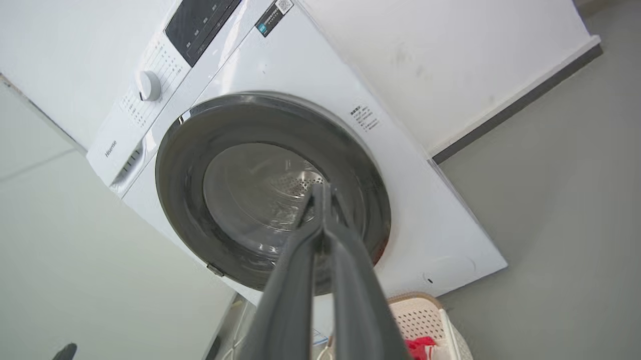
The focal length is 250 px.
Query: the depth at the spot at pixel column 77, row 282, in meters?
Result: 0.961 meters
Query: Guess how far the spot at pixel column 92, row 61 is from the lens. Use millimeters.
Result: 1081 millimeters
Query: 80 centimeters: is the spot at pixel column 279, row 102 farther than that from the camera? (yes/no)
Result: No
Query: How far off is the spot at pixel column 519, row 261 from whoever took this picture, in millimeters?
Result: 558 millimeters
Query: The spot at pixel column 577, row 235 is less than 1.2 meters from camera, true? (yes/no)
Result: Yes
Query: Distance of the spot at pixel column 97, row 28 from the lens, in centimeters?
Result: 101.5 centimeters
